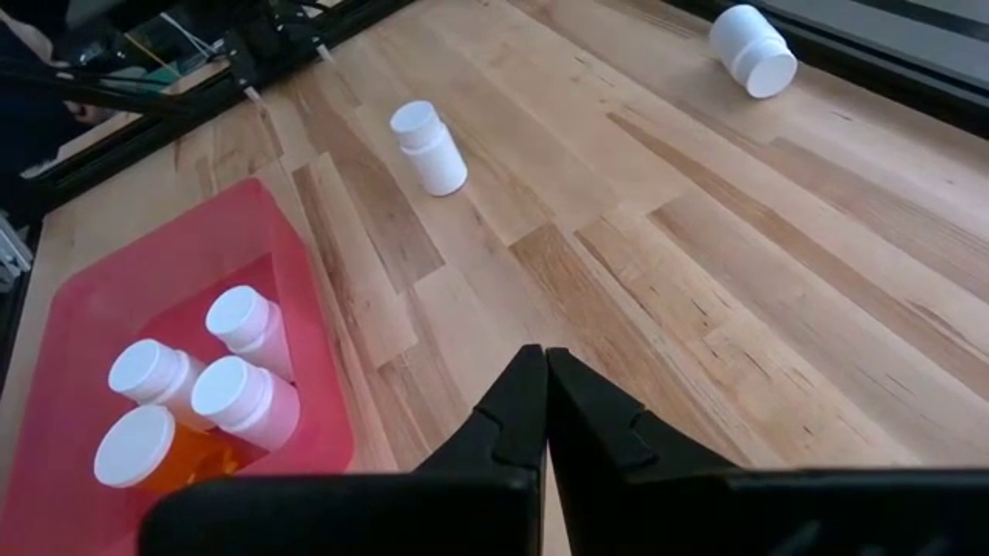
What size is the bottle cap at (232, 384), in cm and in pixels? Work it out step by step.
Actual span ≈ 3.4 cm
Edges: (214, 421), (243, 362)
Apparent span = √((243 - 214)² + (421 - 362)²) = 66 px
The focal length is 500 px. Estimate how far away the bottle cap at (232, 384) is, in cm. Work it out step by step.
Depth = focal length · actual span / apparent span = 500 · 3.4 / 66 = 25.8 cm
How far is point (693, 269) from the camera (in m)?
0.311
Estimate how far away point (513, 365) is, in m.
0.095
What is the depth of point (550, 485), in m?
0.260
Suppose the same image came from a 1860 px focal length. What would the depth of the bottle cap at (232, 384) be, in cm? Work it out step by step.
Depth = focal length · actual span / apparent span = 1860 · 3.4 / 66 = 95.8 cm
